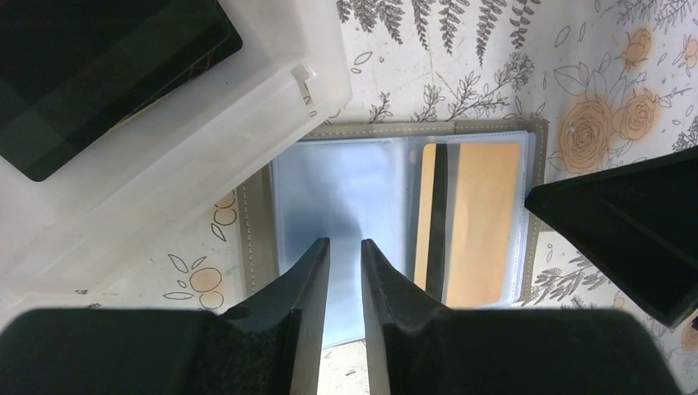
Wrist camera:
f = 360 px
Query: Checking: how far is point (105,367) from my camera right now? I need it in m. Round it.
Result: The camera is separated from point (105,367) by 0.03 metres.
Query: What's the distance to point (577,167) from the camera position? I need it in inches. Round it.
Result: The estimated depth of point (577,167) from the camera is 8 inches.
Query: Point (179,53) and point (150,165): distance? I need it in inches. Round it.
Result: Going straight from point (179,53) to point (150,165) covers 2 inches.
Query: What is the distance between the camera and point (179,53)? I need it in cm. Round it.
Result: Point (179,53) sits 12 centimetres from the camera.
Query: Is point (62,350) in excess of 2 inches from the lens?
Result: No.
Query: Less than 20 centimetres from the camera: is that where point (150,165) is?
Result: Yes.
